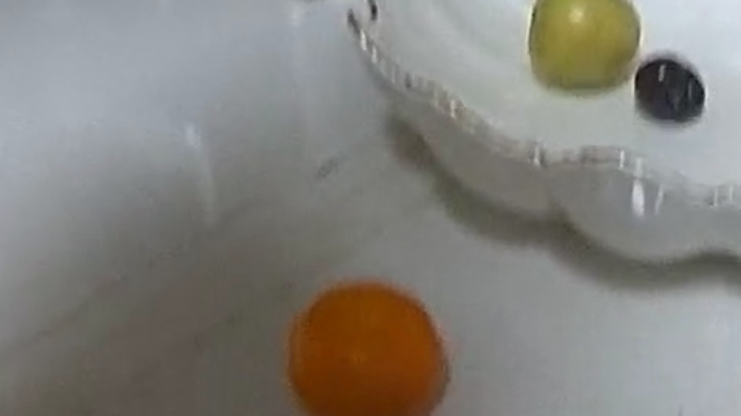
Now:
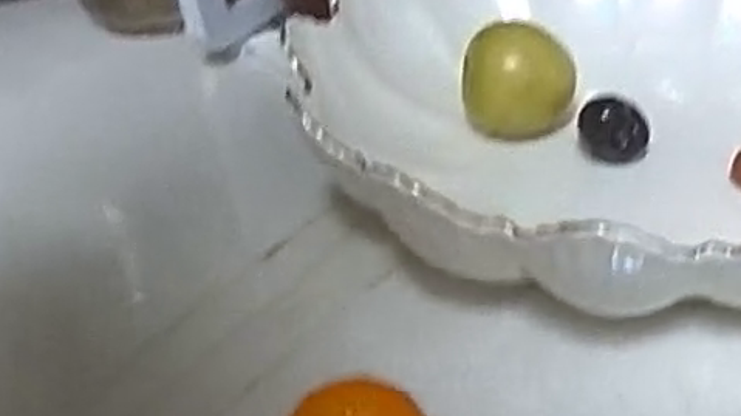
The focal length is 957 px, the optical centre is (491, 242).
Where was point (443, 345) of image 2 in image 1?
[469, 272]
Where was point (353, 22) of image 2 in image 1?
out of view
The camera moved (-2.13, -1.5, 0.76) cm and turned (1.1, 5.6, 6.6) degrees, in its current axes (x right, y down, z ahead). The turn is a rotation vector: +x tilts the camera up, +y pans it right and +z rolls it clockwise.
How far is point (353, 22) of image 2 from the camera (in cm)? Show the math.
Same point in image 1: out of view, so can't triangulate
Depth ≈ 40.2 cm
